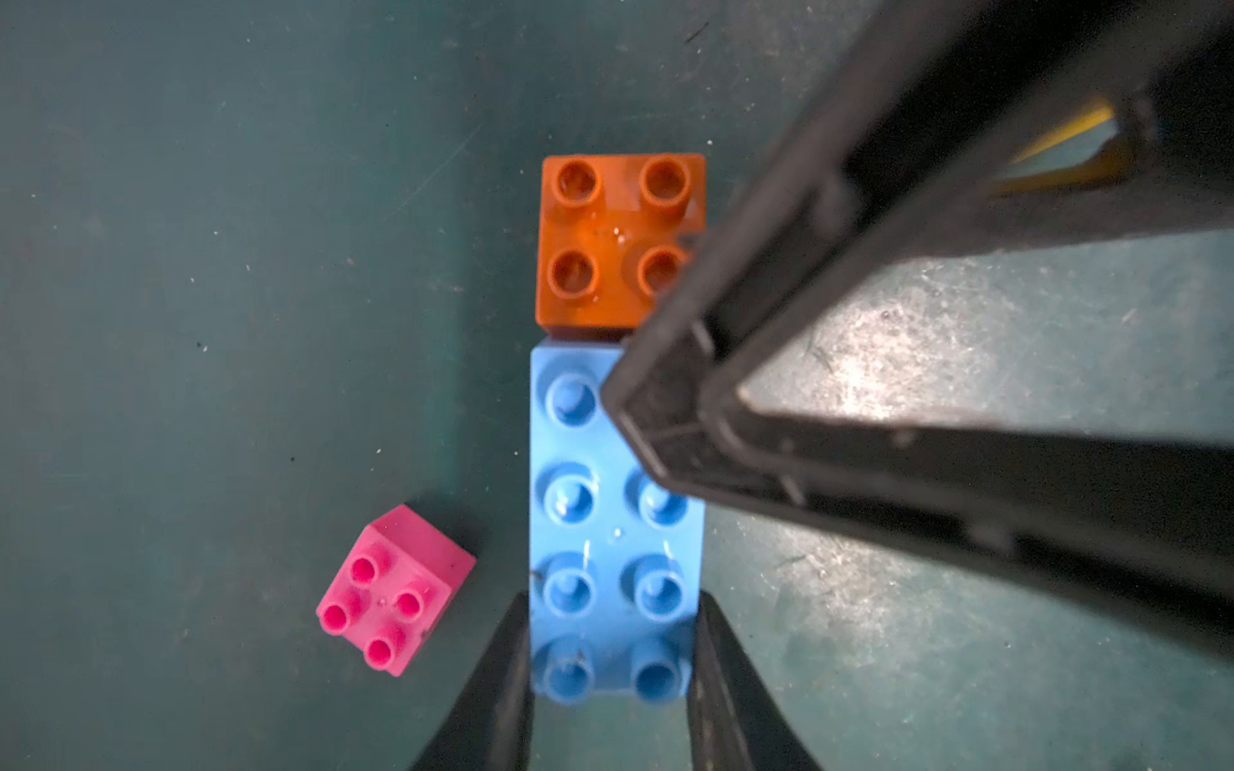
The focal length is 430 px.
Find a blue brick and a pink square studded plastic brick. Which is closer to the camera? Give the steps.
Blue brick: at (614, 534), depth ~ 8.3 cm
Pink square studded plastic brick: at (405, 571), depth ~ 12.5 cm
Compare the depths: 8.3 < 12.5
Closer to the camera: blue brick
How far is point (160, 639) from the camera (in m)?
0.15
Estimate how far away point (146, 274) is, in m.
0.14
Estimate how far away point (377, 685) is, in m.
0.14
